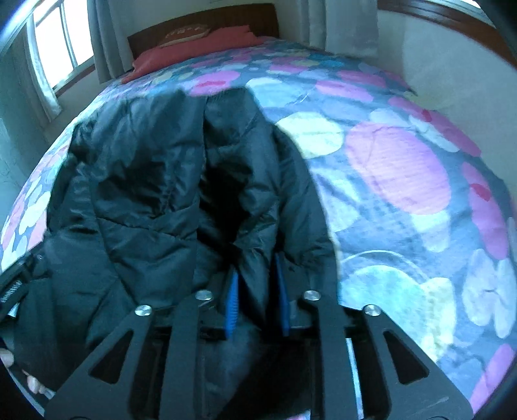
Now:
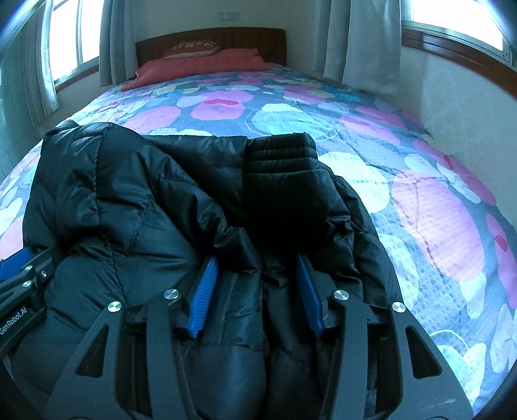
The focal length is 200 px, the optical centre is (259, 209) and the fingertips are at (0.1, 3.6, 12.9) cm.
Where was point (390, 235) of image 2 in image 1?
[334, 169]
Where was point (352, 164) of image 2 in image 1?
[314, 120]
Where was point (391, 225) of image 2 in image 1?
[338, 164]
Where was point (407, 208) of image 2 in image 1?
[359, 151]
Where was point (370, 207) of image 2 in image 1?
[321, 151]
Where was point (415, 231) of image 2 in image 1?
[363, 168]
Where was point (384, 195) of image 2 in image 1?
[337, 142]
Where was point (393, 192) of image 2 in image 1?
[347, 139]
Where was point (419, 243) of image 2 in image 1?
[364, 177]
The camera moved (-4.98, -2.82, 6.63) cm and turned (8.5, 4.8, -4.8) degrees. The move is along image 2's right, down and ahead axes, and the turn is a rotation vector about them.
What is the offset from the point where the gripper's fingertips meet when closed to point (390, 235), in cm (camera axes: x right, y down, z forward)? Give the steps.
Match in image 1: (334, 169)
Lens distortion: too large to triangulate
Depth ≈ 15.0 cm
Right of the camera ≈ 11.7 cm
Down from the camera ≈ 2.3 cm
From the fingertips = (right, down, depth) − fingertips = (11.7, 2.3, 15.0) − (0.1, 3.6, 12.9) = (11.6, -1.3, 2.1) cm
Between the fingers? no
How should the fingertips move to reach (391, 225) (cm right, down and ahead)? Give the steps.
Match in image 1: (338, 164)
Lens distortion: too large to triangulate
Depth ≈ 15.8 cm
Right of the camera ≈ 12.5 cm
Down from the camera ≈ 1.5 cm
From the fingertips = (right, down, depth) − fingertips = (12.5, 1.5, 15.8) − (0.1, 3.6, 12.9) = (12.4, -2.1, 2.9) cm
Between the fingers? no
